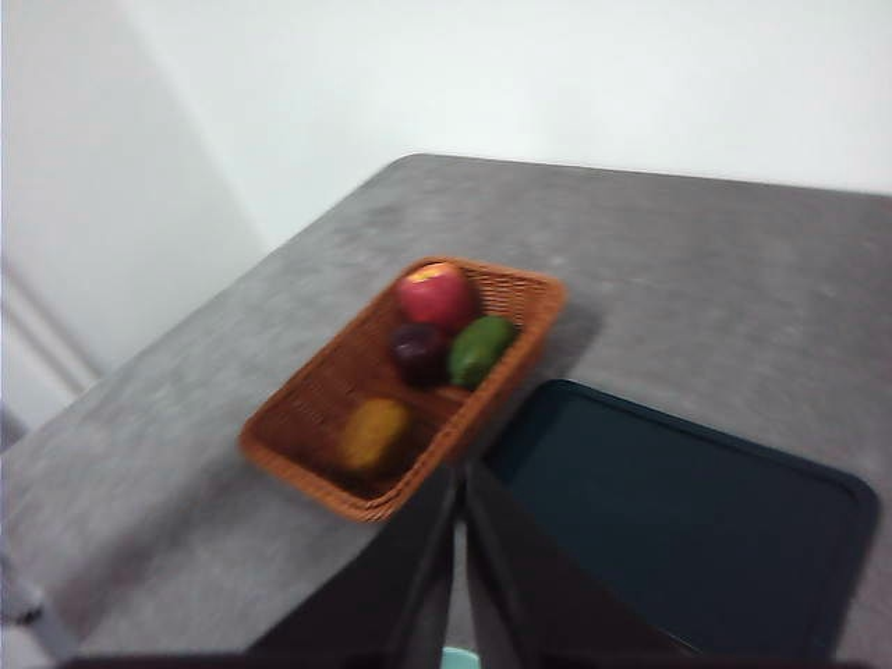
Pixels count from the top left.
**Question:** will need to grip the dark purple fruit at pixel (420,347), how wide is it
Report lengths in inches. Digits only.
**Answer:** 2.0

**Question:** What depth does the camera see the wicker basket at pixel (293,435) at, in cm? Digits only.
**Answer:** 57.8

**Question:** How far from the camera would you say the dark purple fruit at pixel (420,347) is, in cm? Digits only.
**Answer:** 56.7

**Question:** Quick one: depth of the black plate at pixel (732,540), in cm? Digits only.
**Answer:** 42.4

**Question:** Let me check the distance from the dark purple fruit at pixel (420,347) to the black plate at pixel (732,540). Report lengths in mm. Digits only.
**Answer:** 289

